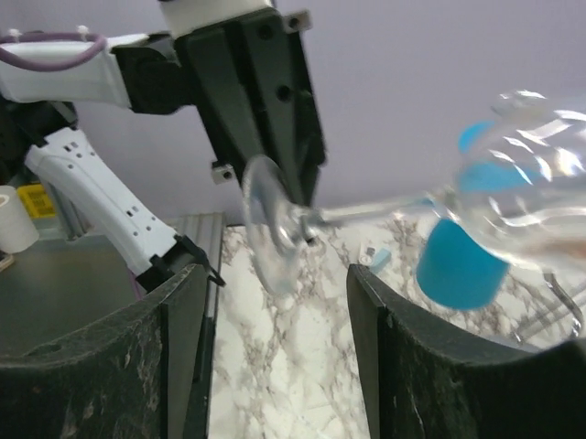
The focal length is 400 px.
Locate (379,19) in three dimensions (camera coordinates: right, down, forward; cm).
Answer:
(14.1, -32.5, 64.5)

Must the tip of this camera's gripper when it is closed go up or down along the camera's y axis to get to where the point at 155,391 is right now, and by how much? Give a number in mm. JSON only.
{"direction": "down", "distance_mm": 20}

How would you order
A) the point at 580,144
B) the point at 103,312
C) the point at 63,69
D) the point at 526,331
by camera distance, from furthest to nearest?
the point at 103,312
the point at 526,331
the point at 63,69
the point at 580,144

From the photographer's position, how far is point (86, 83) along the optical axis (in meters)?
0.366

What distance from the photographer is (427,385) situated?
0.061 m

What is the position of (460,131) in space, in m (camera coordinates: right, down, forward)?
(0.327, -0.173, 0.776)

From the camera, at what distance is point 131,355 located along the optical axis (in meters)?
0.079

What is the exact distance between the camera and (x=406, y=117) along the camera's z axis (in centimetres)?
74.8

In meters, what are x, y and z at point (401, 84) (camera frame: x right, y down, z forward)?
(0.194, -0.242, 0.712)

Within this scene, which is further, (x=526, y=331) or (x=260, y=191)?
(x=526, y=331)

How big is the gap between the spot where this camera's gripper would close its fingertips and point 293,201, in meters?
0.060

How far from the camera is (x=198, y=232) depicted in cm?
79.0

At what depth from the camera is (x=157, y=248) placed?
503 millimetres

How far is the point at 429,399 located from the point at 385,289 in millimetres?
54

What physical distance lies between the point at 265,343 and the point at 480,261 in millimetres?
334

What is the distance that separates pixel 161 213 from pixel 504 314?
656 mm

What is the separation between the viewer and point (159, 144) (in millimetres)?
736

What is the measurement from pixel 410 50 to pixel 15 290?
0.794 m

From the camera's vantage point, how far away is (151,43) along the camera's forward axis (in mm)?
321

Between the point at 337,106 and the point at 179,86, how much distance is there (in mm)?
457

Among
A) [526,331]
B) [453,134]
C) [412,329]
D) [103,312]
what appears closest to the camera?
[412,329]

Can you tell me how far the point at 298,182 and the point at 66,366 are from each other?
15.9cm

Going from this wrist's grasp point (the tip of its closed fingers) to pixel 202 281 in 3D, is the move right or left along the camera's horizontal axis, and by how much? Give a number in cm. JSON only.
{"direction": "left", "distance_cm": 2.7}

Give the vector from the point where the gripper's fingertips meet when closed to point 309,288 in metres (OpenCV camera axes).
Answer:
(0.034, 0.094, 0.506)

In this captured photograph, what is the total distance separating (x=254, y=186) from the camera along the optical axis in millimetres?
169

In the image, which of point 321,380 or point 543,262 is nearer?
point 543,262

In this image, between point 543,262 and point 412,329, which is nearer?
point 412,329
